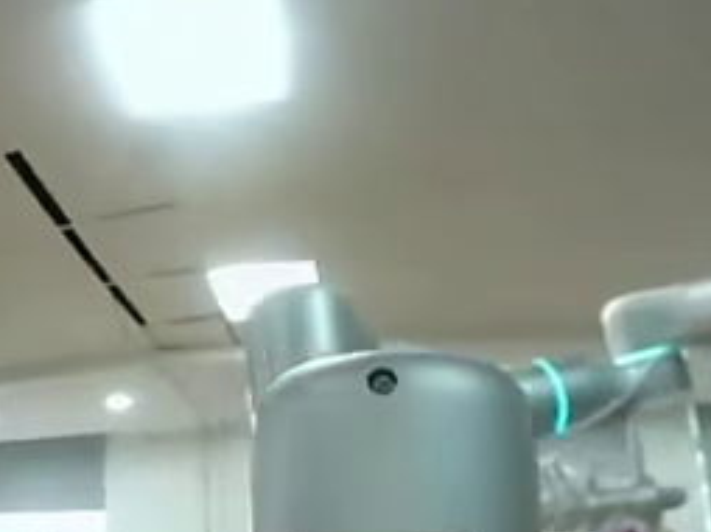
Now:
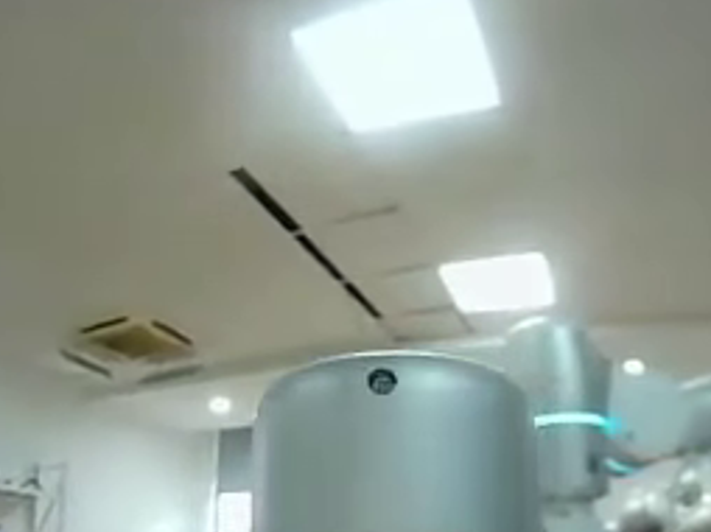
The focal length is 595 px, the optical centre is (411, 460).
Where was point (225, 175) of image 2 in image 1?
[2, 158]
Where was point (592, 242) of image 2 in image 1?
[369, 251]
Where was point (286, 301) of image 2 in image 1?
[52, 303]
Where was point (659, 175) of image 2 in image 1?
[446, 183]
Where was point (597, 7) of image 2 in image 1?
[412, 3]
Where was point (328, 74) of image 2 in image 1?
[117, 51]
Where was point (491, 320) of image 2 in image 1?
[253, 331]
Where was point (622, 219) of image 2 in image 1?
[403, 228]
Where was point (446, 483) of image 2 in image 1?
moved
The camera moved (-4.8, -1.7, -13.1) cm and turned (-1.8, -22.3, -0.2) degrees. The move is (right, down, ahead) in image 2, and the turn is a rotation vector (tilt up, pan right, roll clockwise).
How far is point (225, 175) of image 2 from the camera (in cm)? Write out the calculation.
In image 1: (2, 158)
Lens distortion: too large to triangulate
Estimated depth ≈ 236.1 cm
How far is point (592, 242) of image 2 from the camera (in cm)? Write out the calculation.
In image 1: (369, 251)
Lens distortion: too large to triangulate
Estimated depth ≈ 295.5 cm
